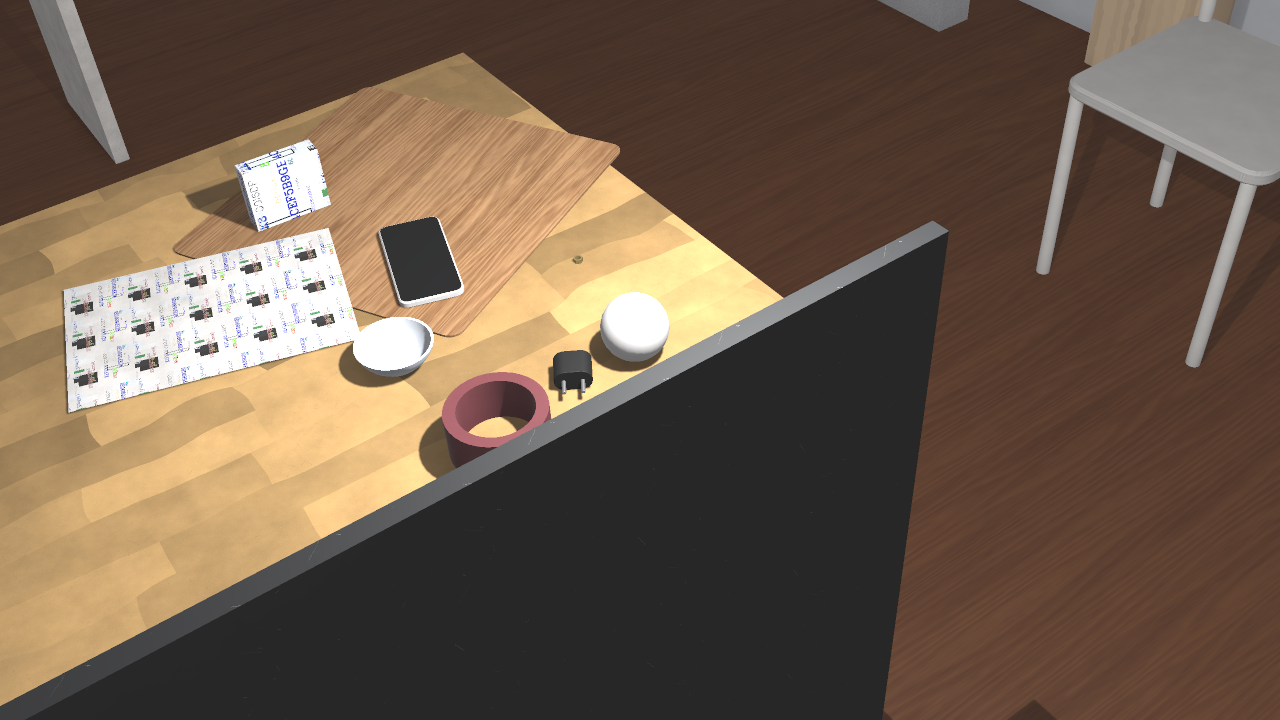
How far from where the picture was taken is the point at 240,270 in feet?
4.91

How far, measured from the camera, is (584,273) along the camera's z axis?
1468 millimetres

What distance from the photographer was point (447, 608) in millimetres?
1032

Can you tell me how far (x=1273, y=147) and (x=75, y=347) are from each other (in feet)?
6.57

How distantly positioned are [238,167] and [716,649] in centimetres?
75.6

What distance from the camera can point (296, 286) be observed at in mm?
1470

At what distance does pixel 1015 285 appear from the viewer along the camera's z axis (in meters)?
2.83

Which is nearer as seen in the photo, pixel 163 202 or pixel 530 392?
pixel 530 392

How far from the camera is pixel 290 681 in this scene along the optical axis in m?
0.97

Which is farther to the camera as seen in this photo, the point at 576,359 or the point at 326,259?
the point at 326,259

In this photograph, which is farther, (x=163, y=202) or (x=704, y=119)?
(x=704, y=119)

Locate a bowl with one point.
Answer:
(393, 346)

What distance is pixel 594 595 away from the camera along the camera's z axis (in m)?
1.14

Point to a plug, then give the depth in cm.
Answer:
(572,370), 131.5 cm

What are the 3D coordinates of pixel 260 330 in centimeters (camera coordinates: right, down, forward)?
(-40.3, -3.1, 141.7)

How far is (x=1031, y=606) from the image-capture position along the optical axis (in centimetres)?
221.4

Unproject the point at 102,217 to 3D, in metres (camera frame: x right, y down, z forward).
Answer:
(-0.641, -0.170, 1.590)

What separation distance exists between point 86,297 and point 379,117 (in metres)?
0.45

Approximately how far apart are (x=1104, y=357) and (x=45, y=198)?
247.4cm
